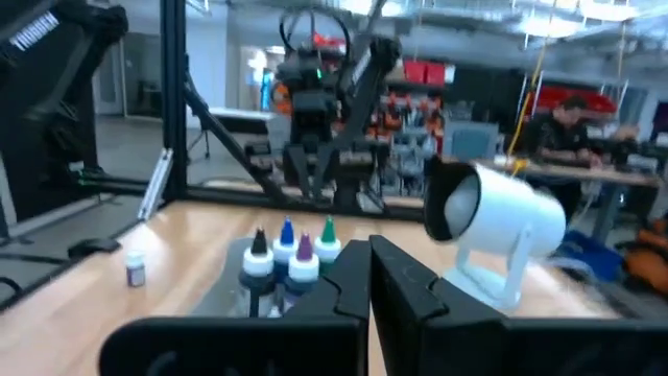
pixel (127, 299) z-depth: 0.4m
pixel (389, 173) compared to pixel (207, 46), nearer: Pixel (389, 173)
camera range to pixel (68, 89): 0.7m
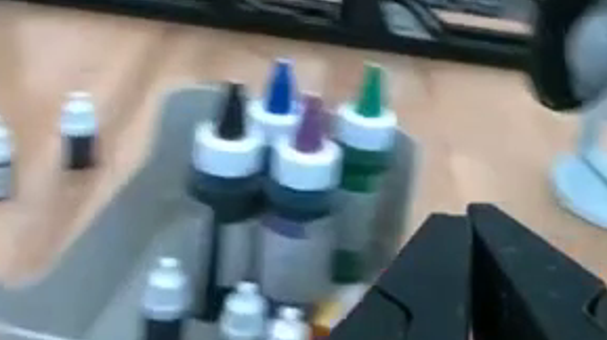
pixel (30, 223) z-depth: 0.4m
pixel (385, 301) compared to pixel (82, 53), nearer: Pixel (385, 301)
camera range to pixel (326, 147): 0.3m
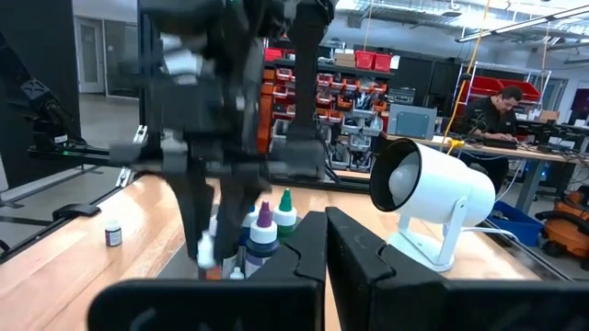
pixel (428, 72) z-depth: 4.5m
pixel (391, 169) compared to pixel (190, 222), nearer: Pixel (190, 222)
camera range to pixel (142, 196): 0.6m
